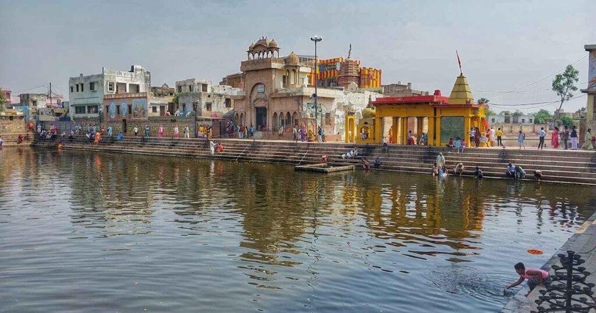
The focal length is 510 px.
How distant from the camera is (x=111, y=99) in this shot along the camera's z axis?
5103cm

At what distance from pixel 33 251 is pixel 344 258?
20.1ft

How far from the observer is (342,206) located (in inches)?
610

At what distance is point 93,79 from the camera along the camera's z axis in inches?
2154

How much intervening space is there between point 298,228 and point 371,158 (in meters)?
15.7

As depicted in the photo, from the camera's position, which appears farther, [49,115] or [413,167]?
[49,115]

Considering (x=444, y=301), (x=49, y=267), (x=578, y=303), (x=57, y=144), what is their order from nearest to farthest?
(x=578, y=303)
(x=444, y=301)
(x=49, y=267)
(x=57, y=144)

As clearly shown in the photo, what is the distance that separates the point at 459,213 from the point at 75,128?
147 ft

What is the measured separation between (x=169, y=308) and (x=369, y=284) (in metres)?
3.18

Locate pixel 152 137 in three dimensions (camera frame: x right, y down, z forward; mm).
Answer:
(-12041, -1610, 41938)

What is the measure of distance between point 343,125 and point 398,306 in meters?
33.4

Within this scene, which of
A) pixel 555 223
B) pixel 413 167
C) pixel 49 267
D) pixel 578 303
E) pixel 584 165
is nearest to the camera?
pixel 578 303

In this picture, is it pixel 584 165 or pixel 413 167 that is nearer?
pixel 584 165

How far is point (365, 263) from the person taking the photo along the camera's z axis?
30.9 ft

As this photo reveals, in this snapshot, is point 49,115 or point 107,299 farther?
point 49,115

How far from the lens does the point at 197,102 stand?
4641cm

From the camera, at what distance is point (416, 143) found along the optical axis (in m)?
29.2

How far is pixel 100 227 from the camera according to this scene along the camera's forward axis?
12.2 m

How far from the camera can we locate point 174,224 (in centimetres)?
1263

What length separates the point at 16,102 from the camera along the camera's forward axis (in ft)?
262

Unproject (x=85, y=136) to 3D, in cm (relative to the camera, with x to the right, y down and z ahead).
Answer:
(-1901, -180, 4550)

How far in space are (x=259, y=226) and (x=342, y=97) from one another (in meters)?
28.7

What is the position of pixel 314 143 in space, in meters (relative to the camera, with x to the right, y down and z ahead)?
(0.97, -0.76, 30.66)
